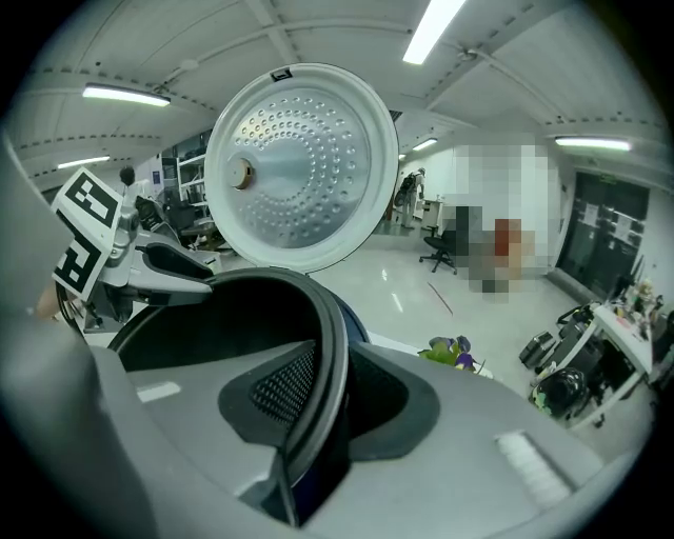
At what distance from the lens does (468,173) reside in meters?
2.439

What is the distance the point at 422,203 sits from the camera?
144.10 inches

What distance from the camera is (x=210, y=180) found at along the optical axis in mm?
188

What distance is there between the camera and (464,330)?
1223 millimetres

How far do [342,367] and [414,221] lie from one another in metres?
4.556

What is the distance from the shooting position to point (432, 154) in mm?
3297

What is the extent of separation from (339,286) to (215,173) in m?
1.818

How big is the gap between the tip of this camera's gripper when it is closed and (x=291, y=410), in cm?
5.0

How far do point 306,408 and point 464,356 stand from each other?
19.7cm

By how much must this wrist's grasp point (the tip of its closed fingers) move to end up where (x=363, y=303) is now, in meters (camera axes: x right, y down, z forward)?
(0.325, 0.360, 1.551)

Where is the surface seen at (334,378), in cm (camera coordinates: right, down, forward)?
(0.0, 7.1, 8.7)

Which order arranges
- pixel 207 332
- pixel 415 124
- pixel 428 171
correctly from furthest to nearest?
pixel 428 171 → pixel 415 124 → pixel 207 332

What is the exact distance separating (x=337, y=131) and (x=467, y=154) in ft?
13.698

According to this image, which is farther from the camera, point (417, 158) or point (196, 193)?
point (417, 158)

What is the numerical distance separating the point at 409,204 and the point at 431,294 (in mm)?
2675

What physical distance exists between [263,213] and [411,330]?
4.960ft

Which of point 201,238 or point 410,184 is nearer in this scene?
point 201,238

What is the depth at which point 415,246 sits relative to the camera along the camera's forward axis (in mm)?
3109

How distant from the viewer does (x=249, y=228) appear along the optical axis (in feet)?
0.699

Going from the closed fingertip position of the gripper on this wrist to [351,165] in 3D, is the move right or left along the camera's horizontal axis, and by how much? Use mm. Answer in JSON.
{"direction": "right", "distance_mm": 25}

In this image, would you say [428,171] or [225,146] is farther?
[428,171]

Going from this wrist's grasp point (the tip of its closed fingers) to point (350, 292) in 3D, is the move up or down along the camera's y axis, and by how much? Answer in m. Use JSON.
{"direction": "down", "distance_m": 0.265}

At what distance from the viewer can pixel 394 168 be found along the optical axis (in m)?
0.135

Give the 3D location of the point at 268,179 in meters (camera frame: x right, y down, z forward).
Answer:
(-0.084, -0.109, 0.181)

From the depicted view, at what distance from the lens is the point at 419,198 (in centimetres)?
366.1

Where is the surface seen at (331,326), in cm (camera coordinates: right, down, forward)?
(-0.2, 4.3, 10.7)

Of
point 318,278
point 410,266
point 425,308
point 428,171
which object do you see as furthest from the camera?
point 428,171
